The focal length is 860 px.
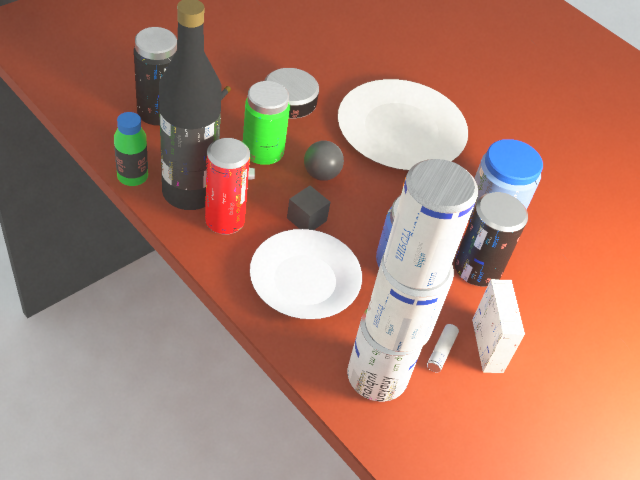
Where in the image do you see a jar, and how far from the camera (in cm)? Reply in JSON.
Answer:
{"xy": [151, 69], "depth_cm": 117.0}

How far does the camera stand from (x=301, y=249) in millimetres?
1132

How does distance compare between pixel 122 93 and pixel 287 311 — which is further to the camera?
pixel 122 93

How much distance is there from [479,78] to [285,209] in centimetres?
45.3

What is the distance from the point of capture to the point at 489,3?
156.4 cm

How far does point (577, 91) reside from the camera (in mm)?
1430

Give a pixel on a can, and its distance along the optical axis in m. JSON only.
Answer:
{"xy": [490, 238], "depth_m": 1.060}

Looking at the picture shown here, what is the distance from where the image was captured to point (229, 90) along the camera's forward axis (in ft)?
4.325

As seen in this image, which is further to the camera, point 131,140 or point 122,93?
point 122,93

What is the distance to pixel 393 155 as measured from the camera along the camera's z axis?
1.266 m

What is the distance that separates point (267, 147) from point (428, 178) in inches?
18.46

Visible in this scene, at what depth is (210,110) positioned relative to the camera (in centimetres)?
103.8

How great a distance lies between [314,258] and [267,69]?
1.280 feet

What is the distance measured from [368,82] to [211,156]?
1.318ft

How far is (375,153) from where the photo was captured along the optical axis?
49.54 inches

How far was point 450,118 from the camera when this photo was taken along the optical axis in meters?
1.329

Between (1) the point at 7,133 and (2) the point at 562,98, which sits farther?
(1) the point at 7,133

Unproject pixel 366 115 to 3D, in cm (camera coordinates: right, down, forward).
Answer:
(7.2, -19.2, 132.1)

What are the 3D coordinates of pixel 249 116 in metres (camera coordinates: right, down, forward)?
(-0.096, -0.169, 1.169)
